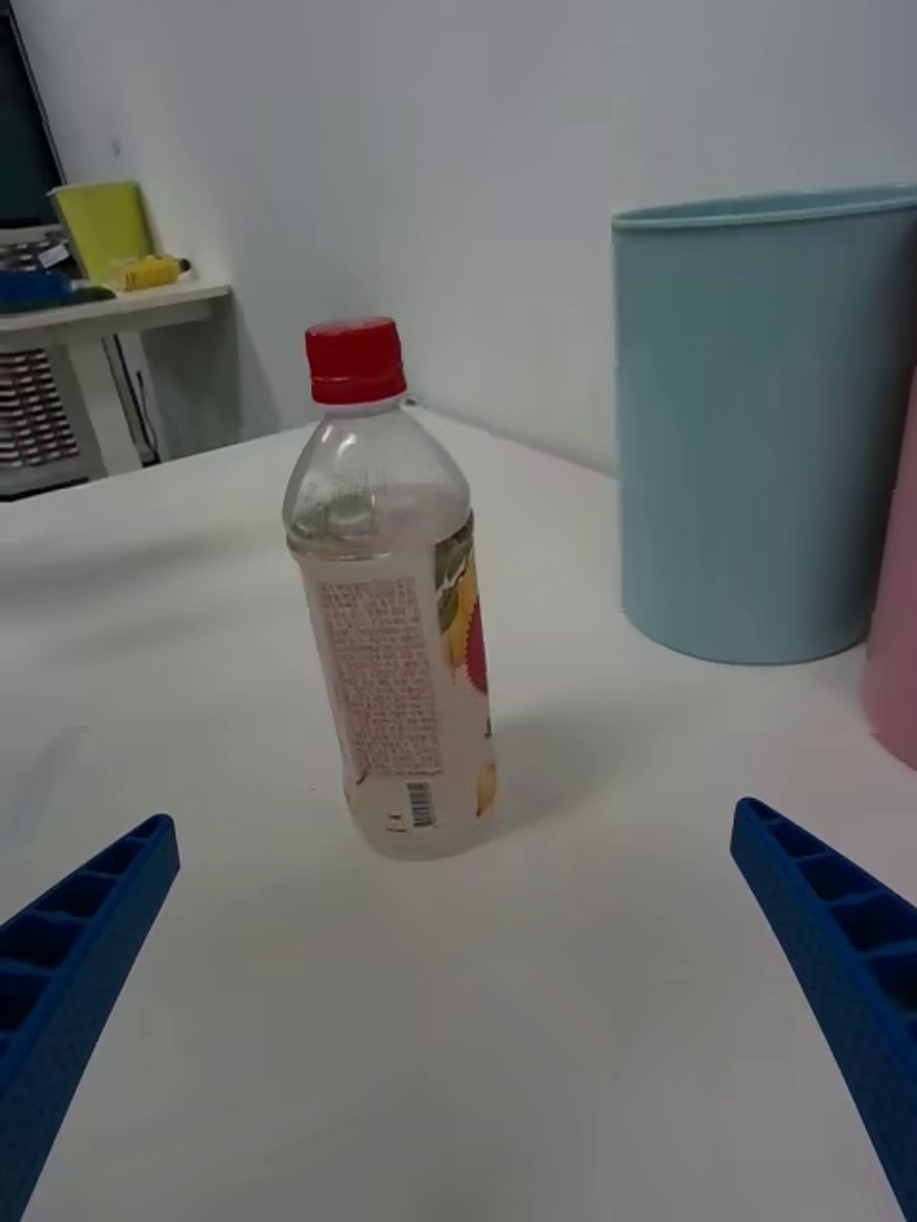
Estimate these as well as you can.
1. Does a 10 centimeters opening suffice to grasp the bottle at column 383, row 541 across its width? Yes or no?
Yes.
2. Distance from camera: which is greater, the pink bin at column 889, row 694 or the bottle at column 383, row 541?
pink bin
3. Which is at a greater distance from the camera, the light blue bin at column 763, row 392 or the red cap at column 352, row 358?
light blue bin
